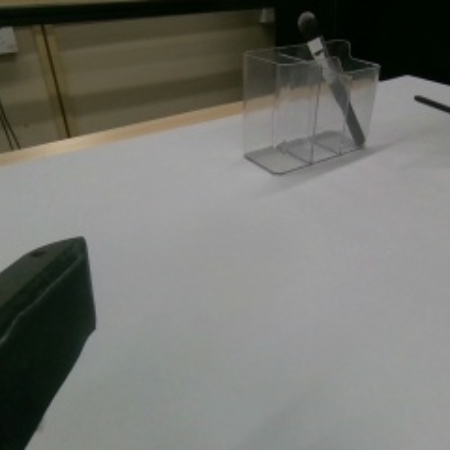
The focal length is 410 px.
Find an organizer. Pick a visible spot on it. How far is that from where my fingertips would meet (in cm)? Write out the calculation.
Where the fingertips would meet: pixel (281, 248), depth ≈ 11.2 cm
Organizer: pixel (308, 94), depth ≈ 35.2 cm
Forward = object depth - fingertip depth = 35.2 - 11.2 = 24.0 cm
Right of the fingertips ≈ 4.7 cm
Down from the fingertips ≈ -11.9 cm
Total distance = sqrt(forward^2 + right^2 + down^2) = sqrt(24.0^2 + 4.7^2 + (-11.9)^2) = 27.2 cm
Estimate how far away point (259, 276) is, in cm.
26.1
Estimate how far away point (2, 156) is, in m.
0.465
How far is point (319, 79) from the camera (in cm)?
35.0
